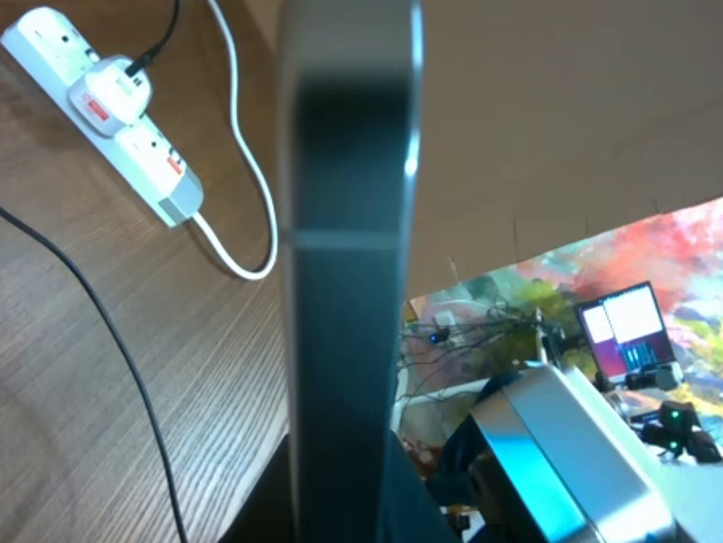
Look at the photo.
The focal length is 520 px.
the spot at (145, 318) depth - 43.8 centimeters
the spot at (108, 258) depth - 42.1 centimeters
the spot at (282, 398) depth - 57.1 centimeters
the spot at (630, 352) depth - 242.5 centimeters
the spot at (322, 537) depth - 6.4 centimeters
